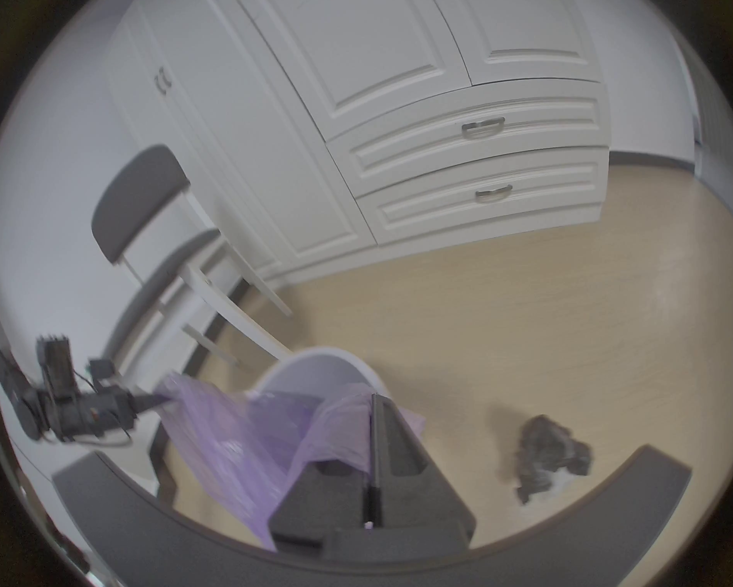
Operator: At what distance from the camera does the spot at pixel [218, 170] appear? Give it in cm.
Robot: Estimated at 55.3 cm.
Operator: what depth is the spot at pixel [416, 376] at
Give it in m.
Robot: Approximately 0.407 m.
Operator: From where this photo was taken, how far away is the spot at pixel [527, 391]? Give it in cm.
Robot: About 27.9 cm.
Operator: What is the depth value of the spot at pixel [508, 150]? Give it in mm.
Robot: Around 368 mm.
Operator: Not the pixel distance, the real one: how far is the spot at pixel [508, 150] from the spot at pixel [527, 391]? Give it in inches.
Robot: Estimated: 21.6 in.
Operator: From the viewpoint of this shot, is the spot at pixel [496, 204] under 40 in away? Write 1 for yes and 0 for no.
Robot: 1
